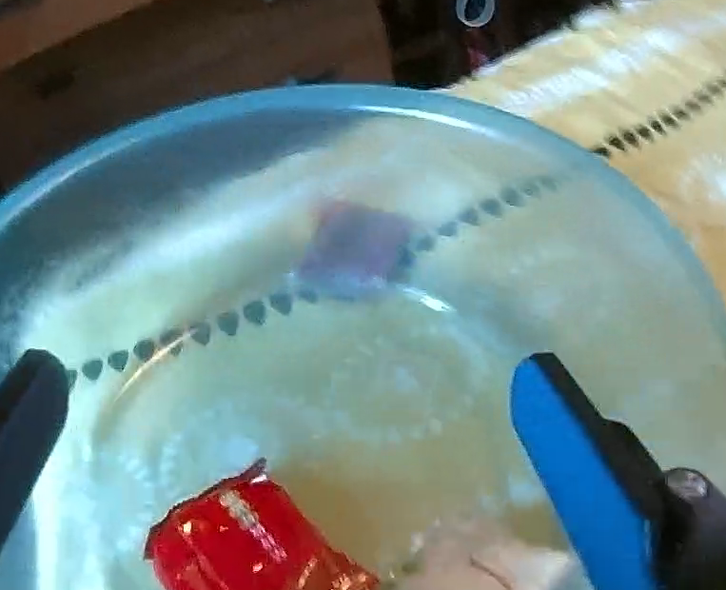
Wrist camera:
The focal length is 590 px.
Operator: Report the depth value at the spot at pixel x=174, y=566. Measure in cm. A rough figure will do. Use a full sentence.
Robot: Looking through the camera, the spot at pixel x=174, y=566 is about 24 centimetres away.
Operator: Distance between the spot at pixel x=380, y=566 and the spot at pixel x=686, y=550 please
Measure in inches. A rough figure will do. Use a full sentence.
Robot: The real-world distance between the spot at pixel x=380, y=566 and the spot at pixel x=686, y=550 is approximately 8 inches.
